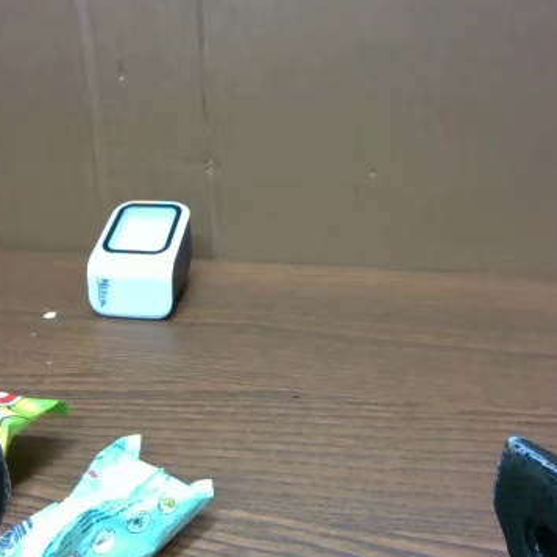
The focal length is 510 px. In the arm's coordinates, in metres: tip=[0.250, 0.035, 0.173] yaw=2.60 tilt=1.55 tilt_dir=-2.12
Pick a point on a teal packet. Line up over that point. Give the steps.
Teal packet: pixel (103, 500)
Spot straight below the gripper: below the image
Offset right in the image ≈ -0.076 m
Offset up in the image ≈ 0.112 m
Image right, in the arm's axes = (cos(yaw), sin(yaw)) = (cos(2.60), sin(2.60)) = (-0.857, 0.516)
Image up, in the arm's axes = (-sin(yaw), cos(yaw)) = (-0.516, -0.857)
Move = offset right × image right + offset up × image up = -0.076 × (-0.857, 0.516) + 0.112 × (-0.516, -0.857) = (0.007, -0.135) m
Target = tip + move = (0.250, 0.035) + (0.007, -0.135) = (0.257, -0.100) m
Distance to move = √(0.007² + (-0.135)²) = 0.135 m
Already lined up (within 0.02 m)? 0.135 ≥ 0.02, so no
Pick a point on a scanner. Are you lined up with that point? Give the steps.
Scanner: pixel (139, 259)
Spot straight below the gripper: below the image
Offset right in the image ≈ -0.112 m
Offset up in the image ≈ 0.394 m
Image right, in the arm's axes = (cos(yaw), sin(yaw)) = (cos(2.60), sin(2.60)) = (-0.857, 0.516)
Image up, in the arm's axes = (-sin(yaw), cos(yaw)) = (-0.516, -0.857)
Move = offset right × image right + offset up × image up = -0.112 × (-0.857, 0.516) + 0.394 × (-0.516, -0.857) = (-0.107, -0.395) m
Target = tip + move = (0.250, 0.035) + (-0.107, -0.395) = (0.143, -0.360) m
Distance to move = √((-0.107)² + (-0.395)²) = 0.409 m
Lined up (within 0.02 m)? 0.409 ≥ 0.02, so no
